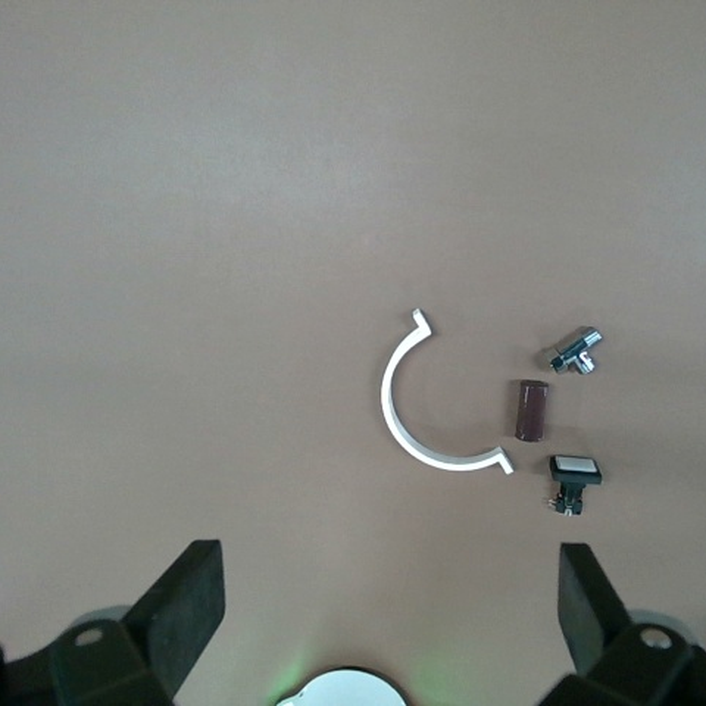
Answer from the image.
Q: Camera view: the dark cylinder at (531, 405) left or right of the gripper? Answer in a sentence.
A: Measured against the claw, the dark cylinder at (531, 405) lies right.
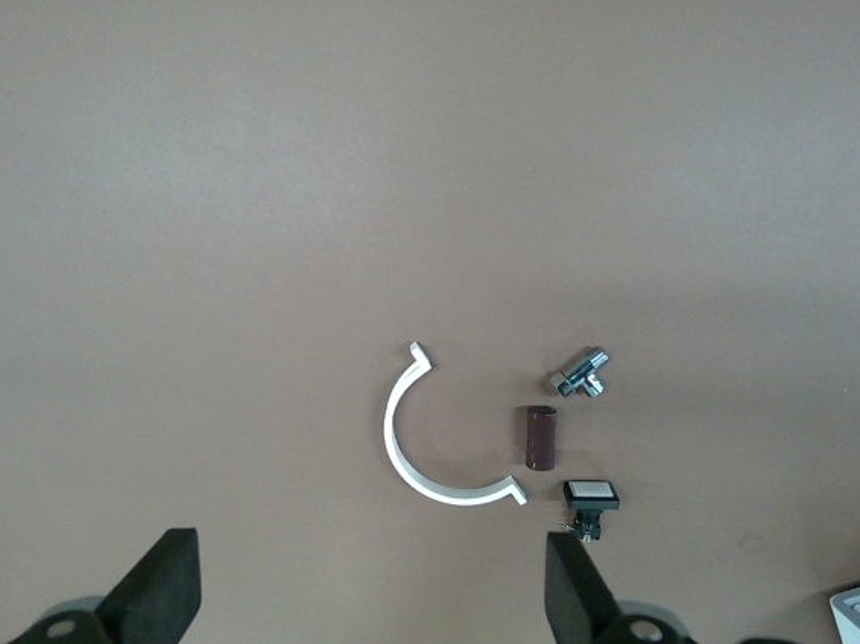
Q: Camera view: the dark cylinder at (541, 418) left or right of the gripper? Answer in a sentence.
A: Measured against the claw, the dark cylinder at (541, 418) lies right.
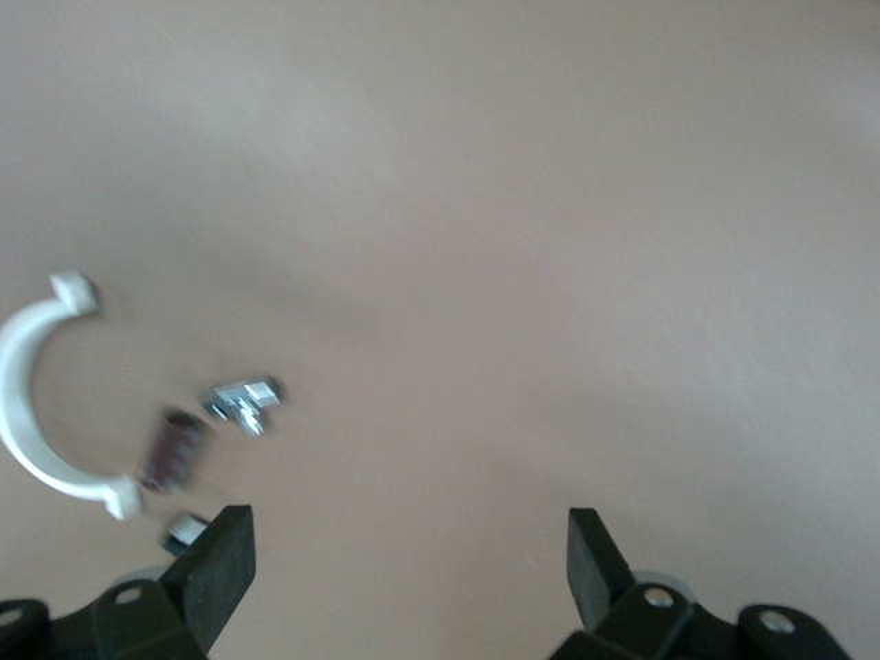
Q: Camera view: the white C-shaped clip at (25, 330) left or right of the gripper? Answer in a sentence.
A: Measured against the claw, the white C-shaped clip at (25, 330) lies left.
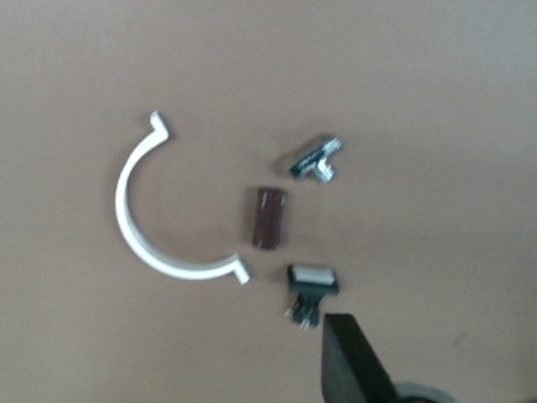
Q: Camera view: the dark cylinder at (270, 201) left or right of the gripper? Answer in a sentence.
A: Measured against the claw, the dark cylinder at (270, 201) lies right.
